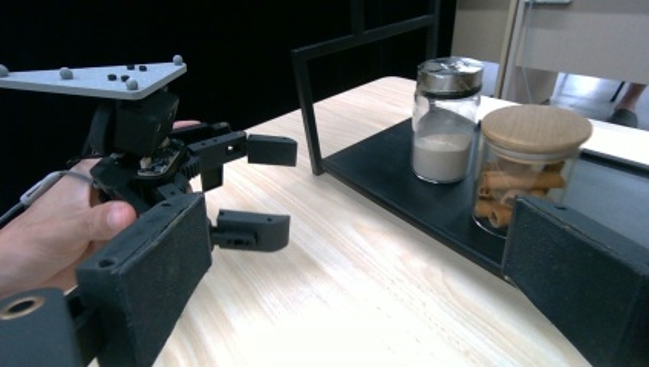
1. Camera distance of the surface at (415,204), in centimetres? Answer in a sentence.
From where the picture was taken, the surface at (415,204) is about 31.1 centimetres away.
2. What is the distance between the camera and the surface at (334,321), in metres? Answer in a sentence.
Relative to the camera, the surface at (334,321) sits at a depth of 0.232 metres.
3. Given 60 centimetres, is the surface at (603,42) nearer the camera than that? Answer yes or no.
no
